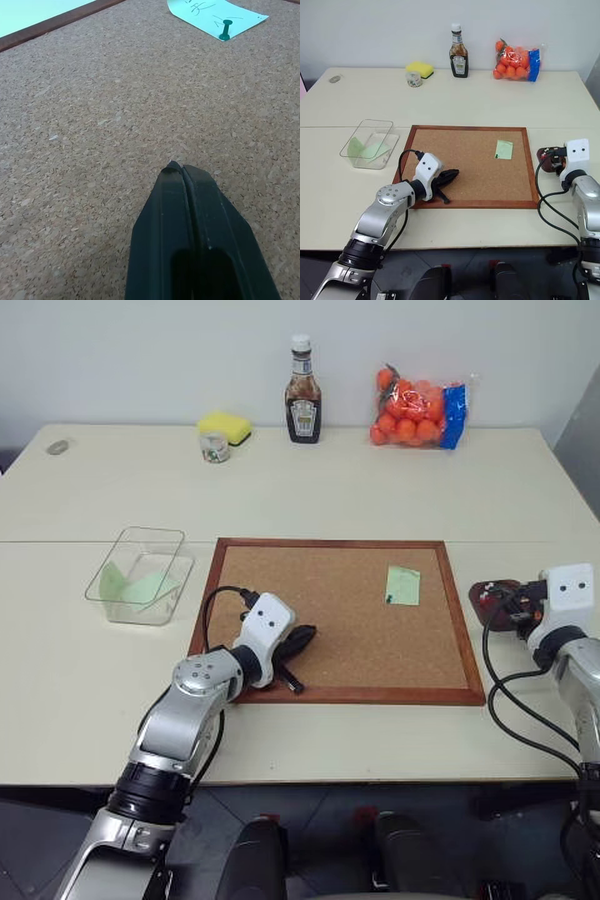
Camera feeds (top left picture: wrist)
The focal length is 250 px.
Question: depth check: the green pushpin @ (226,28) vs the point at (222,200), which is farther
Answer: The green pushpin @ (226,28) is further away.

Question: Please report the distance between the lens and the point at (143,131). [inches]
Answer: Maybe 4.9 in.

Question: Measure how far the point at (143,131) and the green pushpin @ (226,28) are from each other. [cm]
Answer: ~11.0 cm

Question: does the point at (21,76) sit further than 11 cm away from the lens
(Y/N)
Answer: Y

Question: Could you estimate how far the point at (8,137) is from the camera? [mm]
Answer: Depth: 128 mm.

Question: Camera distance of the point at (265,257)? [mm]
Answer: The point at (265,257) sits about 82 mm away.

